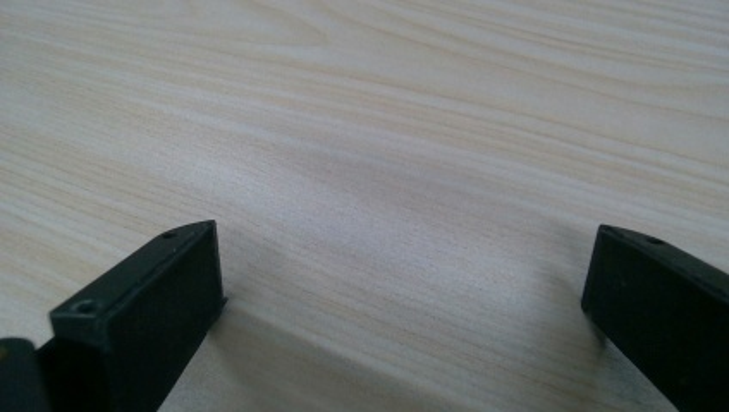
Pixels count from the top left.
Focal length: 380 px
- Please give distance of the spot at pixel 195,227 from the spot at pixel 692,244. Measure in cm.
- ~13 cm
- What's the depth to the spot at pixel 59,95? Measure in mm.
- ~131 mm
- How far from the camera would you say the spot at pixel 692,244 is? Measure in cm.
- ~11 cm
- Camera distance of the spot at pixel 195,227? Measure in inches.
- ~3 in
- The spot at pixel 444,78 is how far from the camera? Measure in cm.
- ~13 cm
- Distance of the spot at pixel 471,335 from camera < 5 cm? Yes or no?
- no
